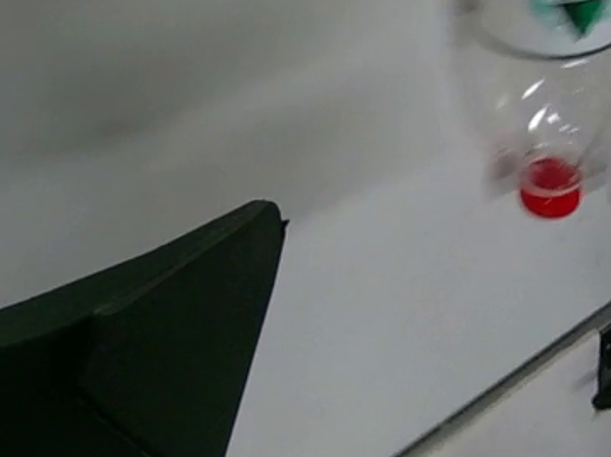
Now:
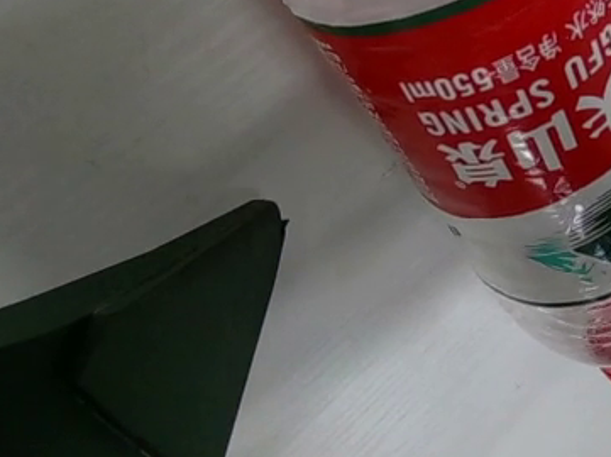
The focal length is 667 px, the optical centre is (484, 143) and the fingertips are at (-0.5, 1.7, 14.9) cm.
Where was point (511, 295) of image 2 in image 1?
[498, 40]
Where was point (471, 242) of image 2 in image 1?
out of view
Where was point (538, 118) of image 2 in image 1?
out of view
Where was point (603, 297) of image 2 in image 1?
[554, 58]
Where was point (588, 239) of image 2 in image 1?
[560, 1]
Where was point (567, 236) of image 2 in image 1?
out of view
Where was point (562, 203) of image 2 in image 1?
out of view
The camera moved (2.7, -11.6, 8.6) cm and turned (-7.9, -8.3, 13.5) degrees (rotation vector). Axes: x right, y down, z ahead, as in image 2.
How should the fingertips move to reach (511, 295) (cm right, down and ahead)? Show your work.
Same point in image 1: (498, 40)
Lens distortion: small
Without the rotation = (498, 40) rotated by (7.9, 8.3, -13.5) degrees = (560, -70)
Parallax in y = -70 - 295 = -365 px
Pixels from centre = -70 - 143 = -213 px
Depth = (focal length * move down - pixels from centre * move ahead) / parallax = (667 * (-11.6) - (-213) * 8.6) / (-365) = (-7737.2 - (-1831.8)) / (-365) = -5905.4 / (-365) = 16.2 cm
Right of the camera = (x - centre x) * depth / focal length = (511 - 484) * 16.2 / 667 = 0.7 cm
Down from the camera = (y - centre y) * depth / focal length = (295 - 143) * 16.2 / 667 = 3.7 cm
From the fingertips = (right, down, depth) - fingertips = (0.7, 3.7, 16.2) - (-0.5, 1.7, 14.9) = (1.2, 2.0, 1.3) cm
Between the fingers? no
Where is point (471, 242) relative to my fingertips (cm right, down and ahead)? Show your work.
Same point in image 1: out of view, so can't triangulate
Estimated depth ~ 14.7 cm
Right of the camera = (x - centre x) * depth / focal length = (471 - 484) * 14.7 / 667 = -0.3 cm
Down from the camera = (y - centre y) * depth / focal length = (242 - 143) * 14.7 / 667 = 2.2 cm
From the fingertips = (right, down, depth) - fingertips = (-0.3, 2.2, 14.7) - (-0.5, 1.7, 14.9) = (0.2, 0.5, -0.2) cm
Between the fingers? yes
